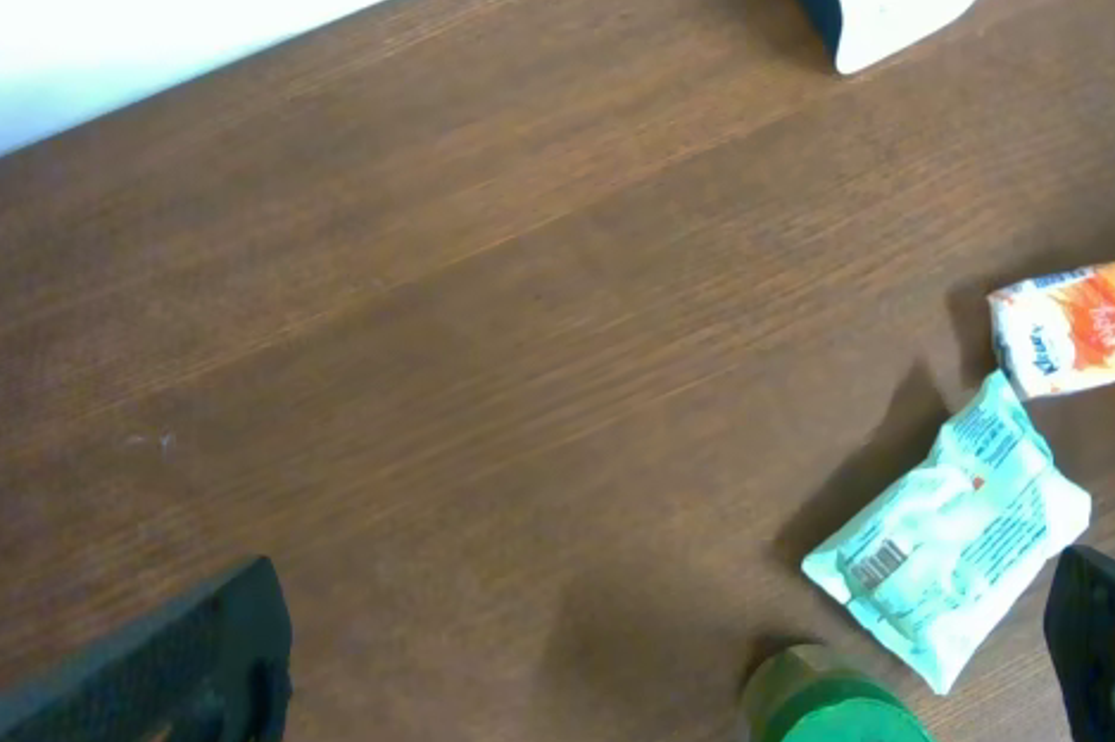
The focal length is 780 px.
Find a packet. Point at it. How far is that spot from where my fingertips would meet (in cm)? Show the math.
Where the fingertips would meet: pixel (665, 598), depth ≈ 9.5 cm
Packet: pixel (933, 560), depth ≈ 34.0 cm
Ahead = object depth − fingertip depth = 34.0 − 9.5 = 24.5 cm
Right of the fingertips ≈ 11.5 cm
Down from the fingertips ≈ 7.0 cm
Distance = √(ahead² + right² + down²) = √(24.5² + 11.5² + 7.0²) = 28.0 cm
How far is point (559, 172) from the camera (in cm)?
39.7
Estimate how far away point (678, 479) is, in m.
0.371
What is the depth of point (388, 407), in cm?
37.3
